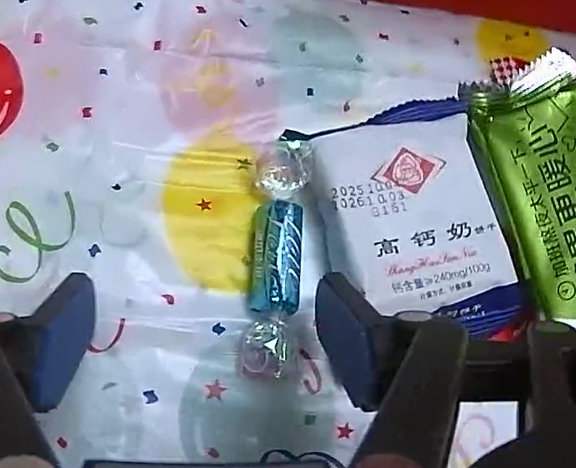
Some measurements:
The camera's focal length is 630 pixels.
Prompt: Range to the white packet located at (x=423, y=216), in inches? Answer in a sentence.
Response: The depth of the white packet located at (x=423, y=216) is 7.4 inches.

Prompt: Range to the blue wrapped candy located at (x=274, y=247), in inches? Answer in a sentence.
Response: The depth of the blue wrapped candy located at (x=274, y=247) is 7.2 inches.

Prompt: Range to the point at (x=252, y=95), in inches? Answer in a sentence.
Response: The depth of the point at (x=252, y=95) is 8.1 inches.

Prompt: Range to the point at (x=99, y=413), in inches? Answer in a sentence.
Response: The depth of the point at (x=99, y=413) is 6.4 inches.

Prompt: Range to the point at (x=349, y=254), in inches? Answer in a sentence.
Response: The depth of the point at (x=349, y=254) is 7.1 inches.

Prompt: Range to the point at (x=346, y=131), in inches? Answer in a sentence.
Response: The depth of the point at (x=346, y=131) is 7.6 inches.

